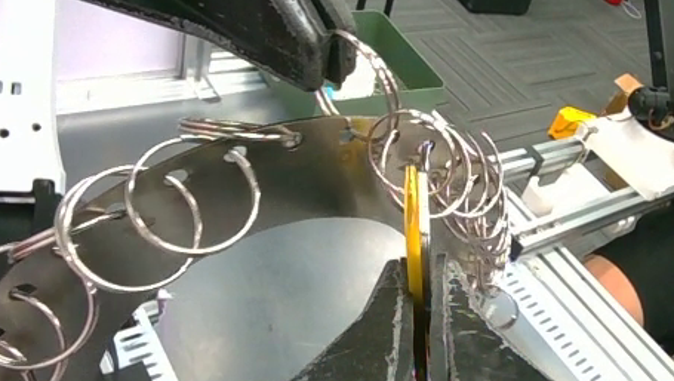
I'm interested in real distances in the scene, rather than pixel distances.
Can you measure the spot at pixel (574,322) to the spot at pixel (445,315)? No need to be exact. -> approximately 616 millimeters
How far is the spot at pixel (443,353) from the spot at pixel (113,83)? No need to be exact. -> approximately 761 millimeters
Depth check: which is nearer the camera, the spot at pixel (74,134) or the spot at pixel (443,353)? -> the spot at pixel (443,353)
